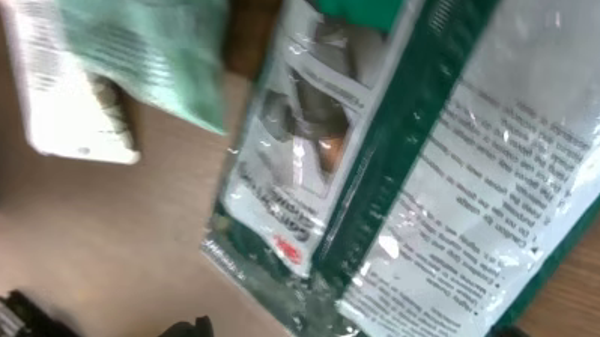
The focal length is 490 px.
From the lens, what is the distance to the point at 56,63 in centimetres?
27.8

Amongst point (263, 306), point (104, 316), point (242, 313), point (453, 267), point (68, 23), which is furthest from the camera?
point (104, 316)

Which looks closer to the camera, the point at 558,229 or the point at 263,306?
the point at 558,229

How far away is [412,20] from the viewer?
0.153 meters

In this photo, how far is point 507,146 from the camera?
147mm

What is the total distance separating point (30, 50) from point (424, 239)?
0.810 feet

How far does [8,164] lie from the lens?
1.609 feet

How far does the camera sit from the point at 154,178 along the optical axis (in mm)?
308

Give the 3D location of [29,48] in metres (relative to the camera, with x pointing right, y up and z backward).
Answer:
(-0.153, 0.068, -0.290)

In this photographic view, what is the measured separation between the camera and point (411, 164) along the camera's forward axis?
169mm

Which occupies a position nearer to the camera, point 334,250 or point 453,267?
point 453,267

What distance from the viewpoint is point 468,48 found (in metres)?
0.145

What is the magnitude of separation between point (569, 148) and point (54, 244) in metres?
0.455

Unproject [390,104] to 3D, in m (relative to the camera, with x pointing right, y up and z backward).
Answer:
(0.032, 0.022, -0.167)

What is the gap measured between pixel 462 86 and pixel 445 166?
1.09 inches

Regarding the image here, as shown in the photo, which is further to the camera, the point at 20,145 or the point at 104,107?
the point at 20,145

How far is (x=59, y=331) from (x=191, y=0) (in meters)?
0.460

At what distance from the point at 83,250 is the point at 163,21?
29.1cm

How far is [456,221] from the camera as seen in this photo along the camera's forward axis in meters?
0.166

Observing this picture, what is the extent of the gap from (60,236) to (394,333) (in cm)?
35.5

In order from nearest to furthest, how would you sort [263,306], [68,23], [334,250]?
[334,250]
[68,23]
[263,306]

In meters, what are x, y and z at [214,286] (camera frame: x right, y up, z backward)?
(-0.050, -0.070, -0.294)

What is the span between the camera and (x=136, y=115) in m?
0.301
